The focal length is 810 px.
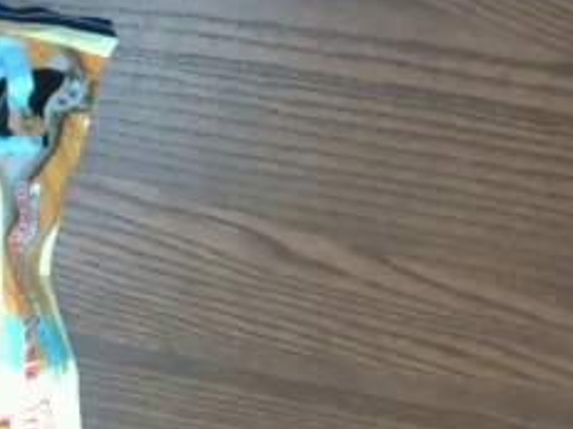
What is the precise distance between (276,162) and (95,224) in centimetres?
8.9

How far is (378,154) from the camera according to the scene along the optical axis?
0.40m

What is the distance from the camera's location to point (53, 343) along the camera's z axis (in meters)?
0.33

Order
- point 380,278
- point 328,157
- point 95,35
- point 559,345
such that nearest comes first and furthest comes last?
point 95,35 → point 328,157 → point 380,278 → point 559,345

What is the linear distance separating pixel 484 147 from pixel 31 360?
251mm

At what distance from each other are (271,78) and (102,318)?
0.435 ft

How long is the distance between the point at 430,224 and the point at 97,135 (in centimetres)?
17.7

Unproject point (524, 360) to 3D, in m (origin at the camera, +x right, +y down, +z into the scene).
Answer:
(0.130, 0.082, 0.467)

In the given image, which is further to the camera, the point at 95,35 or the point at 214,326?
the point at 214,326

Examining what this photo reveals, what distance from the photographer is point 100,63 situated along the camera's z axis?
30.6 centimetres

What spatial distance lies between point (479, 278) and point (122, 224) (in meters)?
0.20

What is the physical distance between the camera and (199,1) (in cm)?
35.1

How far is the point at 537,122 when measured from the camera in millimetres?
439

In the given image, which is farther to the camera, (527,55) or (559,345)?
(559,345)

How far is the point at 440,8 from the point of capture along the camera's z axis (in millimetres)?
402

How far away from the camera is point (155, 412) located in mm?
376

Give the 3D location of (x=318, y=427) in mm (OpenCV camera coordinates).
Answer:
(15, 110, 417)

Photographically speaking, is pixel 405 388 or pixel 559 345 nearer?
pixel 405 388

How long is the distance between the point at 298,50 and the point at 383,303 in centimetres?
13.5

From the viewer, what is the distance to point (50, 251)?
1.098ft

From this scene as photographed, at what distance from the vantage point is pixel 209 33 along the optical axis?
0.35 m

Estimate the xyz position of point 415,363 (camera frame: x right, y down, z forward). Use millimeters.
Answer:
(66, 79, 436)

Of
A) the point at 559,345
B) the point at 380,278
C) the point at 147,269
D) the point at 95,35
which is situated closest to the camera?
the point at 95,35
